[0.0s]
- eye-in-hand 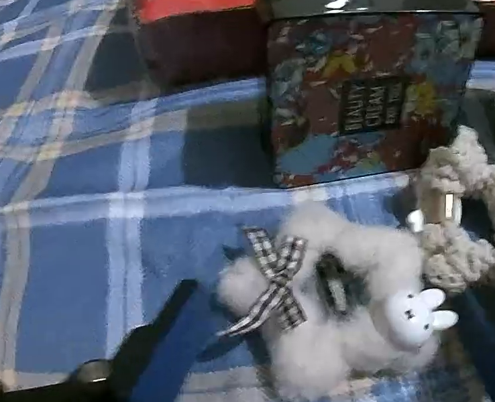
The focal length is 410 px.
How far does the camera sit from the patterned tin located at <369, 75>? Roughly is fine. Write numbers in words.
Twelve centimetres.
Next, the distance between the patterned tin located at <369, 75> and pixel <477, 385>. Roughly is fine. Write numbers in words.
Ten centimetres.
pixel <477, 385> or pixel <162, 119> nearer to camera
Pixel <477, 385>.
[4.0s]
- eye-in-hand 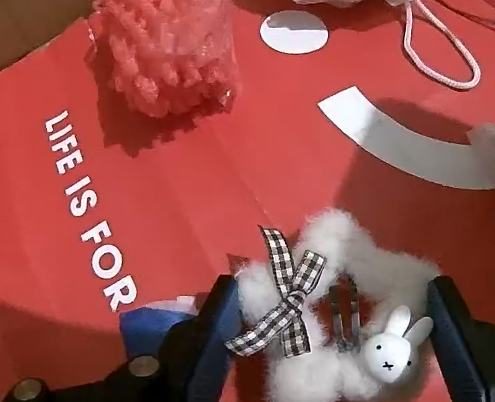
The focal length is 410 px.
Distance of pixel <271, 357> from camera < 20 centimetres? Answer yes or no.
Yes.
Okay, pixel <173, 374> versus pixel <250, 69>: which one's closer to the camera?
Pixel <173, 374>.
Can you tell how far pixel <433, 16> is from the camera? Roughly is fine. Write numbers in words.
Eighteen centimetres.
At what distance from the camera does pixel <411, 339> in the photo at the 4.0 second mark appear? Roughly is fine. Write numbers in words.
Ten centimetres.
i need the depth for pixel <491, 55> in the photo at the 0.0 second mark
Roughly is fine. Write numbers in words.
Eighteen centimetres.
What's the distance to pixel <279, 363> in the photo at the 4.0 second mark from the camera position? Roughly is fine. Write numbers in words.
Ten centimetres.
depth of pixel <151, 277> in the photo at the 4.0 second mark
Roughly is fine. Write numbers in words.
Fifteen centimetres.
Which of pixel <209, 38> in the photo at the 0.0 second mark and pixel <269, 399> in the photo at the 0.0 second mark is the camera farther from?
Pixel <209, 38> in the photo at the 0.0 second mark.
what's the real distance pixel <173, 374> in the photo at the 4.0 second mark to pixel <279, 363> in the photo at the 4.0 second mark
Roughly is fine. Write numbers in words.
Three centimetres.
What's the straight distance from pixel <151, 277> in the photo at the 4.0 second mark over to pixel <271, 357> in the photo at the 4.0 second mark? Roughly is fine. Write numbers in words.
Six centimetres.
